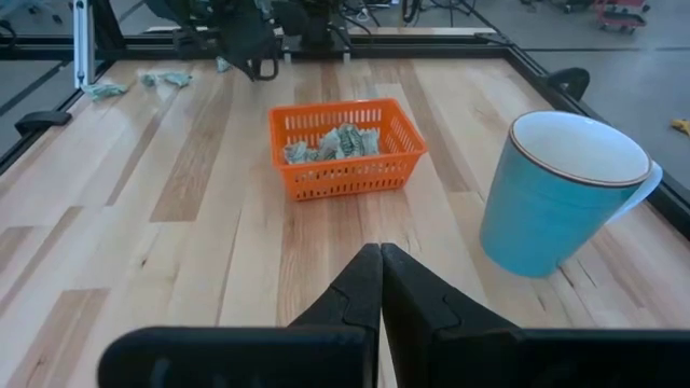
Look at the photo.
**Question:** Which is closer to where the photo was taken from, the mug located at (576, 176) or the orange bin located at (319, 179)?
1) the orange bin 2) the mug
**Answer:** 2) the mug

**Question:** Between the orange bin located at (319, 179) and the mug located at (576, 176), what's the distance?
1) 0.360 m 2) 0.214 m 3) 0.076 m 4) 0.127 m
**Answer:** 2) 0.214 m

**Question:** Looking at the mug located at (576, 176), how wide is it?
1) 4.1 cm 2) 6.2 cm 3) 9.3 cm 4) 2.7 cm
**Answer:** 3) 9.3 cm

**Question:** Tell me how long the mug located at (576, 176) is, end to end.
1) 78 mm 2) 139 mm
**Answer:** 2) 139 mm

